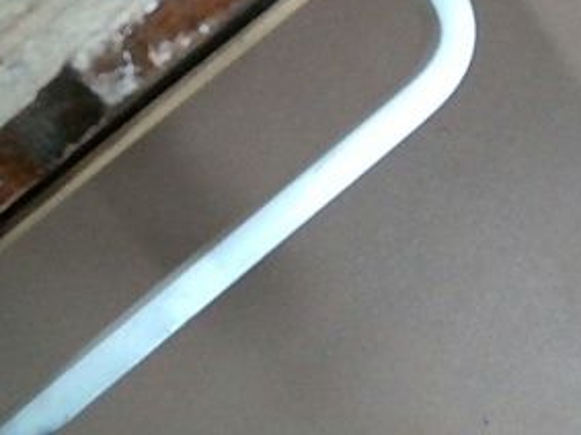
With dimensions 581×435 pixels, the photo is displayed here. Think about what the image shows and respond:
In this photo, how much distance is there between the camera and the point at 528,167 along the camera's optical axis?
30.1 cm

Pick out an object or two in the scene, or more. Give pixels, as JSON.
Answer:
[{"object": "handle", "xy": [323, 177]}]

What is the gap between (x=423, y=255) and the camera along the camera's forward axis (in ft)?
0.987

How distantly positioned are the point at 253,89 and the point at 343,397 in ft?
0.394

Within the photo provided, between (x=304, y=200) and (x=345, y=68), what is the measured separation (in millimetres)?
161

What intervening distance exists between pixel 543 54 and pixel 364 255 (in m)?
0.104

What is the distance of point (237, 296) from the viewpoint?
298 mm

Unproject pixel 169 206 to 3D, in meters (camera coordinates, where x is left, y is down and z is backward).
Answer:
(0.043, -0.004, -0.293)

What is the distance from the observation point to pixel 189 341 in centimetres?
29.8

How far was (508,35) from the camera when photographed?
296 millimetres

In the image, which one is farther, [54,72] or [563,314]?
[563,314]

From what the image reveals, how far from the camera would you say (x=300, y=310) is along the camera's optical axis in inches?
11.79

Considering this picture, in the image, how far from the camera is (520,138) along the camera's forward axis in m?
0.299

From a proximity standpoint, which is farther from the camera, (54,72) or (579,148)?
(579,148)

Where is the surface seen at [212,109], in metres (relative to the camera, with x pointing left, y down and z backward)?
(0.028, -0.039, -0.291)

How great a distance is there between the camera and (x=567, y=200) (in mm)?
303

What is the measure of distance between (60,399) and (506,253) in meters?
0.202
